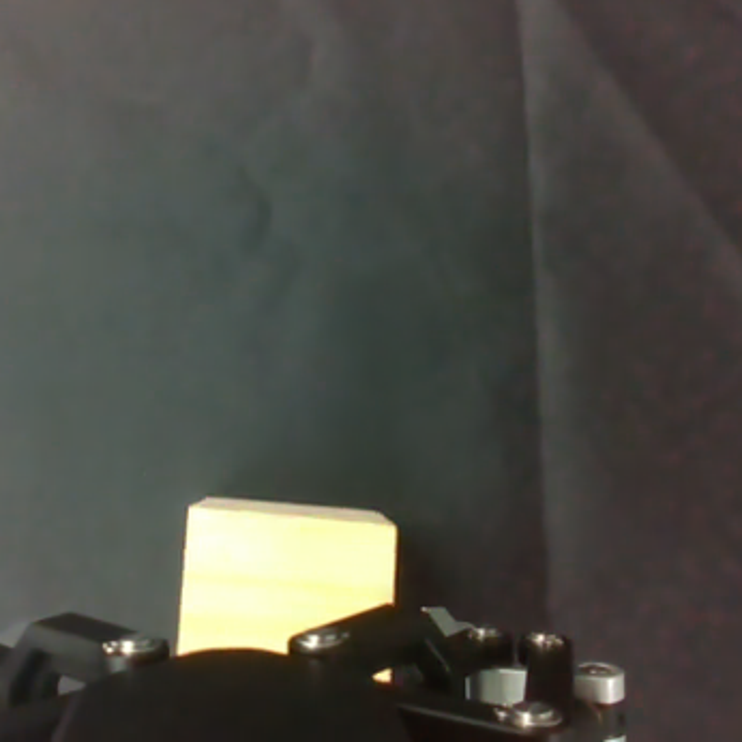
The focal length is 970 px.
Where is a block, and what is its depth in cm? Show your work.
Position in the image: (290, 567)
Opposite edges: (182, 573), (394, 591)
Size in pixels = √((394 − 182)² + (591 − 573)²) = 213 px
True size ≈ 6.2 cm
Depth = focal length × true size ÷ size in pixels = 970 × 6.2 ÷ 213 = 28.2 cm
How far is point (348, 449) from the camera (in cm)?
34.4
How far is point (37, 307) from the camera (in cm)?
35.5
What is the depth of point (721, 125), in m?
0.351
